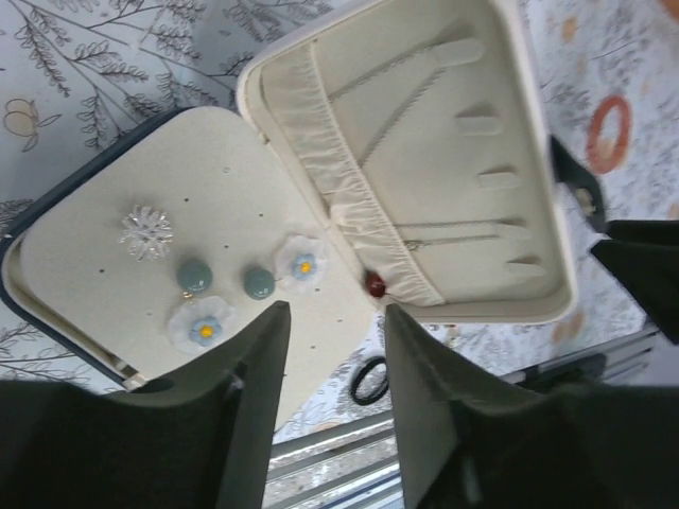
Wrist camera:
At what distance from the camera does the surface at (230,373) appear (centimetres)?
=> 8.4 centimetres
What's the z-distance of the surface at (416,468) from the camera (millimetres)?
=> 82 millimetres
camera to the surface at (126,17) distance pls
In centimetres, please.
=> 16.5 centimetres
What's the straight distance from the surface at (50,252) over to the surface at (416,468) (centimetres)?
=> 14.0 centimetres
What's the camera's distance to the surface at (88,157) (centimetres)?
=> 17.0 centimetres
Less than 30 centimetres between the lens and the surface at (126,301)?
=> yep
